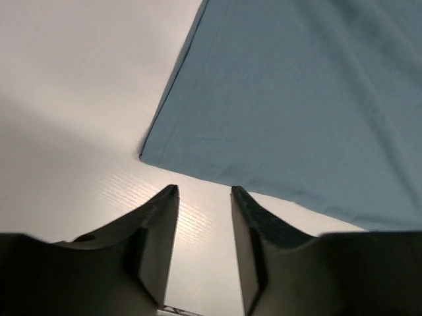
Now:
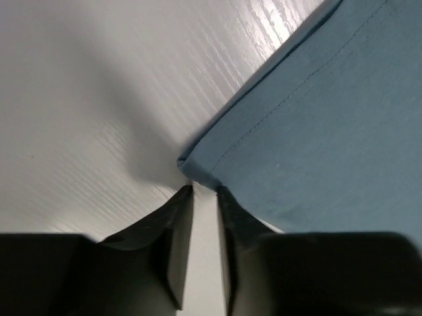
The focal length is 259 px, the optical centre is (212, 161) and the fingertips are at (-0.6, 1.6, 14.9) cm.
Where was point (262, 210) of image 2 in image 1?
[207, 174]
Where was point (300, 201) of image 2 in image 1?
[231, 161]
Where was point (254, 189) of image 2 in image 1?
[195, 162]
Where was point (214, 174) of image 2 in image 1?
[164, 158]
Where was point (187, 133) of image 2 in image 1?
[138, 139]
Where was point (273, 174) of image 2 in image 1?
[204, 148]
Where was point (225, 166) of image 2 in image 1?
[169, 151]
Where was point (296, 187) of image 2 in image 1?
[223, 152]
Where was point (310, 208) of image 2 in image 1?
[241, 164]
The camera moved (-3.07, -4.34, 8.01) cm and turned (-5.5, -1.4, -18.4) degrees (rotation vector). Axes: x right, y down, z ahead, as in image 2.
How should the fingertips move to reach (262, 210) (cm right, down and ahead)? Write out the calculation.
Match in image 1: (207, 174)
Lens distortion: small
With the camera's turn undone = (207, 174) rotated by (5.5, 1.4, 18.4) degrees = (213, 148)
Shift in y = 148 − 210 = -62 px
Pixels from centre = 148 − 161 = -13 px
Depth = (focal length × move down − pixels from centre × move ahead) ÷ shift = (259 × (-4.34) − (-13) × 8.01) ÷ (-62) = (-1124.06 − (-104.13)) ÷ (-62) = -1019.93 ÷ (-62) = 16.5 cm
Right of the camera = (x − centre x) × depth ÷ focal length = (262 − 212) × 16.5 ÷ 259 = 3.2 cm
Down from the camera = (y − centre y) × depth ÷ focal length = (210 − 161) × 16.5 ÷ 259 = 3.1 cm
From the fingertips = (right, down, depth) − fingertips = (3.2, 3.1, 16.5) − (-0.6, 1.6, 14.9) = (3.8, 1.5, 1.6) cm
Would the fingertips close on that exact spot? no
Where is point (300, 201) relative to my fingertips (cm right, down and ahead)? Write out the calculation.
Match in image 1: (231, 161)
Lens distortion: small
With the camera's turn undone = (231, 161) rotated by (5.5, 1.4, 18.4) degrees = (240, 144)
Shift in x = 240 − 300 = -60 px
Pixels from centre = 240 − 212 = 28 px
Depth = (focal length × move right − pixels from centre × move ahead) ÷ shift = (259 × (-3.07) − 28 × 8.01) ÷ (-60) = (-795.13 − 224.28) ÷ (-60) = -1019.41 ÷ (-60) = 17.0 cm
Right of the camera = (x − centre x) × depth ÷ focal length = (300 − 212) × 17.0 ÷ 259 = 5.8 cm
Down from the camera = (y − centre y) × depth ÷ focal length = (201 − 161) × 17.0 ÷ 259 = 2.6 cm
From the fingertips = (right, down, depth) − fingertips = (5.8, 2.6, 17.0) − (-0.6, 1.6, 14.9) = (6.4, 1.0, 2.1) cm
Would the fingertips close on that exact spot? no
